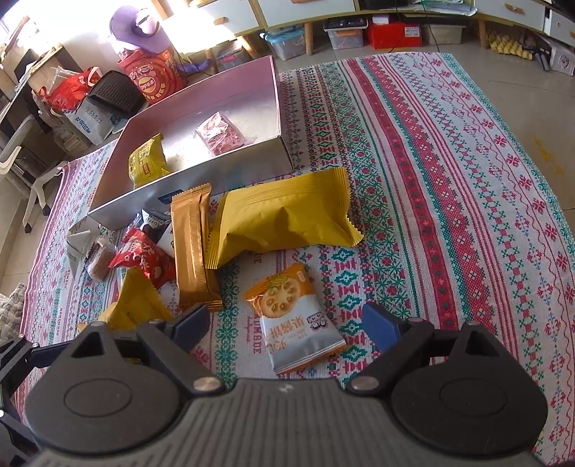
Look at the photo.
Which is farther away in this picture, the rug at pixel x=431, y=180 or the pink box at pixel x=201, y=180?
That's the pink box.

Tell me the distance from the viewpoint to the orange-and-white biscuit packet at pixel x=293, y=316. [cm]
About 17.1 cm from the camera.

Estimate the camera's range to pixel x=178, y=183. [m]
Depth: 0.237 m.

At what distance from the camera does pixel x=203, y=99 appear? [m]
0.348 m or so.

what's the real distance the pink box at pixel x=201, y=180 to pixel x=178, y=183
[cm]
The distance is about 2.4 cm.

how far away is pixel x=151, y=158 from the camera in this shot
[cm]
Roughly 28.2 cm from the viewpoint.

